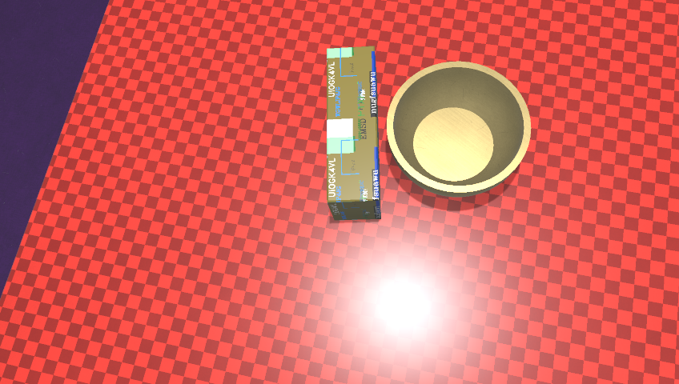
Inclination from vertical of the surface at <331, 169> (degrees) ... 87
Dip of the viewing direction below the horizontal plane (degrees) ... 72
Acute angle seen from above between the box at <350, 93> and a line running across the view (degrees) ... 90
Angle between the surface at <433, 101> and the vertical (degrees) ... 41
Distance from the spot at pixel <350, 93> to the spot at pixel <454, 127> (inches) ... 3.0
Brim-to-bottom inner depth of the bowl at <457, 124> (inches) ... 1.2
